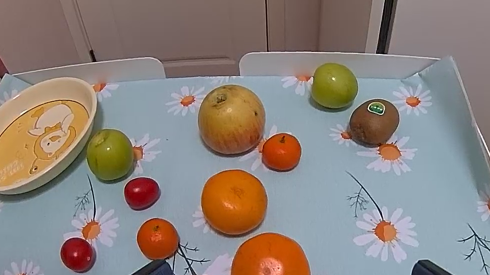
direction to move the fuzzy oval kiwi to reach the small mandarin, left or right: left
Along the image's vertical axis, the green apple at <333, 86> is displaced from the small mandarin in this direction: up.
To place the fuzzy oval kiwi at the big yellow-red apple at <231, 121>, the robot would have to move it horizontally to the left in the image.
